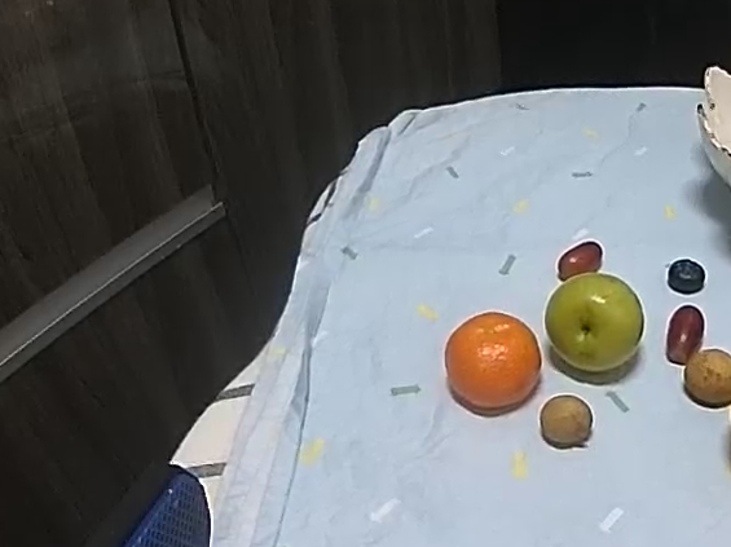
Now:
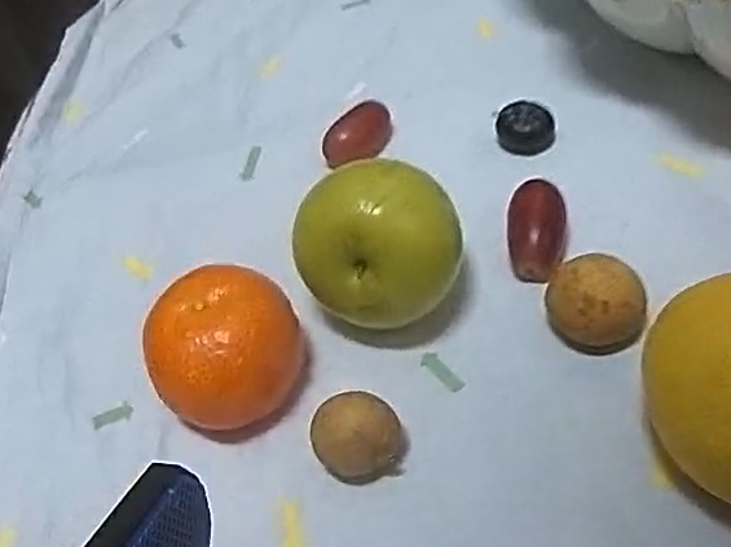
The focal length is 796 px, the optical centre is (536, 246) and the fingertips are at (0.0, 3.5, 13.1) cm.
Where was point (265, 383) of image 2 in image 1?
[519, 384]
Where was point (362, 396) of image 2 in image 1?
[576, 399]
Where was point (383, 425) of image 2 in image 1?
[585, 417]
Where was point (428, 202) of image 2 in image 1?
[630, 303]
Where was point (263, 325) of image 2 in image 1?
[525, 351]
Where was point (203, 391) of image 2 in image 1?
[487, 377]
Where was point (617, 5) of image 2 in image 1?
out of view
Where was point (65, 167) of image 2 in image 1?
[372, 238]
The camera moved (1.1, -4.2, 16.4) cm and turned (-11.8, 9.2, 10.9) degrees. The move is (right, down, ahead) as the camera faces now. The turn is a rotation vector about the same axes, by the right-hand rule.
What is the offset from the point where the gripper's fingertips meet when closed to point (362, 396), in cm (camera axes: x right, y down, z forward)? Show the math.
Match in image 1: (576, 399)
Lens distortion: small
With the camera's turn undone = (576, 399) rotated by (11.8, -9.2, -10.9) degrees = (461, 236)
Disparity in y = 236 - 396 = -160 px
Pixels from centre = 236 - 246 = -10 px
Depth = (focal length · move down - pixels from centre · move ahead) / disparity = (796 · (-4.2) - (-10) · 16.4) / (-160) = (-3343.2 - (-164)) / (-160) = -3179.2 / (-160) = 19.9 cm
Right of the camera ≈ -4.5 cm
Down from the camera ≈ 3.9 cm
Offset = (right, down, depth) - fingertips = (-4.5, 3.9, 19.9) - (0.0, 3.5, 13.1) = (-4.5, 0.4, 6.8) cm
Between the fingers? no
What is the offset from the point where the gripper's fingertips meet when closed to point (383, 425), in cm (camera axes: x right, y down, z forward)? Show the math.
Match in image 1: (585, 417)
Lens distortion: small
With the camera's turn undone = (585, 417) rotated by (11.8, -9.2, -10.9) degrees = (473, 251)
Disparity in y = 251 - 425 = -174 px
Pixels from centre = 251 - 246 = 5 px
Depth = (focal length · move down - pixels from centre · move ahead) / disparity = (796 · (-4.2) - 5 · 16.4) / (-174) = (-3343.2 - 82) / (-174) = -3425.2 / (-174) = 19.7 cm
Right of the camera ≈ -3.9 cm
Down from the camera ≈ 4.6 cm
Offset = (right, down, depth) - fingertips = (-3.9, 4.6, 19.7) - (0.0, 3.5, 13.1) = (-3.9, 1.1, 6.6) cm
Between the fingers? no
